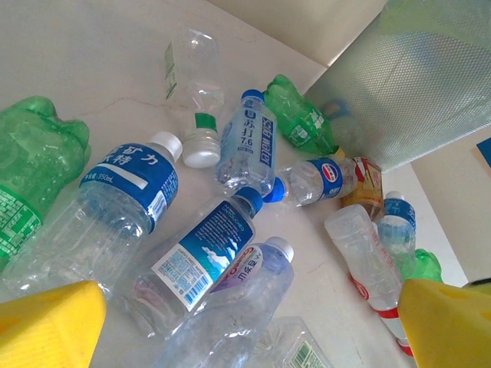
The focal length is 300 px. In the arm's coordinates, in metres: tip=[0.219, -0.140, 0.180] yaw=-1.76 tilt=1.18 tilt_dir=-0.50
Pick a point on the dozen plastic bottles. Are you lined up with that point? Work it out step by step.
Dozen plastic bottles: pixel (126, 199)
Where the gripper would land if it went straight down: (104, 353)
Offset right in the picture ≈ -0.022 m, ignoring height (the point only appears right of the landing spot because of the viewpoint)
Offset up in the picture ≈ 0.085 m
Picture right, in the arm's axes = (cos(yaw), sin(yaw)) = (cos(-1.76), sin(-1.76)) = (-0.188, -0.982)
Picture up, in the arm's axes = (-sin(yaw), cos(yaw)) = (0.982, -0.188)
Move = offset right × picture right + offset up × picture up = -0.022 × (-0.188, -0.982) + 0.085 × (0.982, -0.188) = (0.088, 0.006) m
Target = tip + move = (0.219, -0.140) + (0.088, 0.006) = (0.307, -0.134) m
Length of the move = √(0.088² + 0.006²) = 0.088 m
Lined up (within 0.02 m)? 0.088 ≥ 0.02, so no
